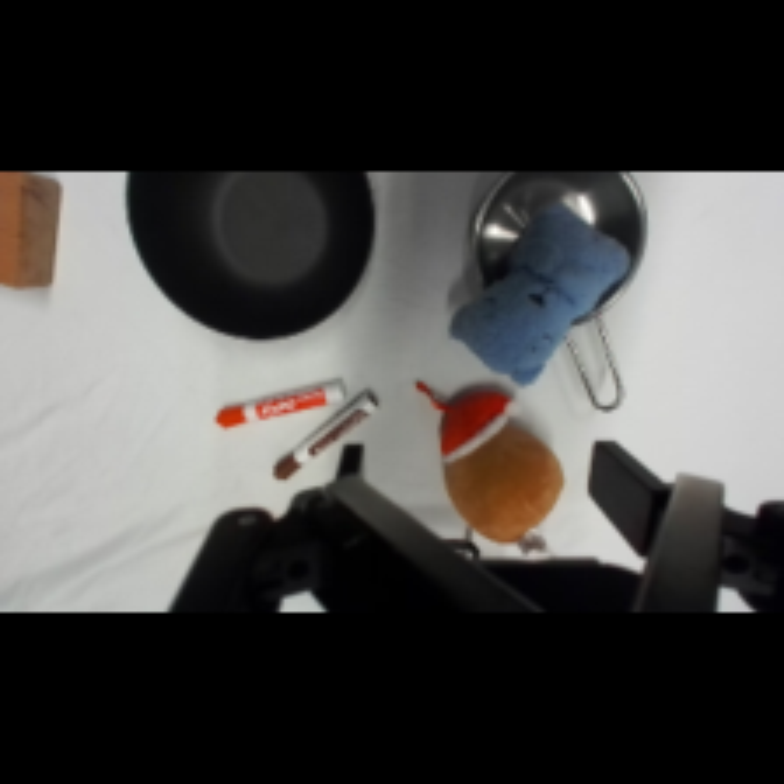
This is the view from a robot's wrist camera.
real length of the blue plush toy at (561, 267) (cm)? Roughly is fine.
13 cm

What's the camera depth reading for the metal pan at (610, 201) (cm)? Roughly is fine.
34 cm

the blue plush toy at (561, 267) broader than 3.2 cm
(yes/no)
yes

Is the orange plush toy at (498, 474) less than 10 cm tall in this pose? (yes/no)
yes

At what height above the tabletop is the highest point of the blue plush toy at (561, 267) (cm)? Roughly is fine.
10 cm

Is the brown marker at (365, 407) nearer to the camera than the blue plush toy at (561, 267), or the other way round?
the blue plush toy

